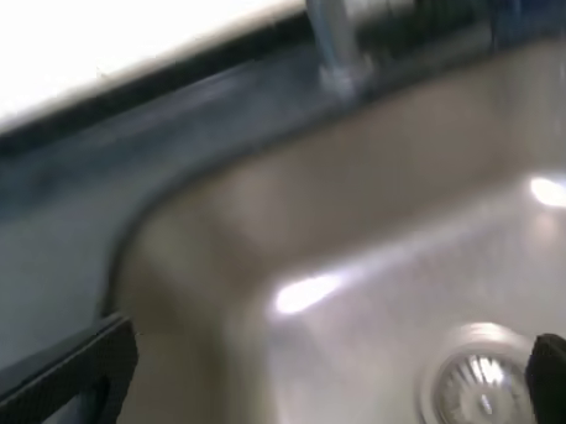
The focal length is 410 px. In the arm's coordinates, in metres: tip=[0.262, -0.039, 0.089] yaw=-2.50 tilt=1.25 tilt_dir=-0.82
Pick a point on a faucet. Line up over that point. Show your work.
Faucet: at (331, 35)
Where the gripper would land: below the image
Offset right in the image: about -0.022 m
Offset up in the image: about 0.283 m
Image right, in the arm's axes = (cos(yaw), sin(yaw)) = (cos(-2.50), sin(-2.50)) = (-0.801, -0.598)
Image up, in the arm's axes = (-sin(yaw), cos(yaw)) = (0.598, -0.801)
Move = offset right * image right + offset up * image up = -0.022 * (-0.801, -0.598) + 0.283 * (0.598, -0.801) = (0.187, -0.214) m
New position = tip + move = (0.262, -0.039) + (0.187, -0.214) = (0.449, -0.253) m
Distance to move = sqrt(0.187^2 + (-0.214)^2) = 0.284 m
Lined up before the move (within 0.02 m)? 0.284 >= 0.02, so no
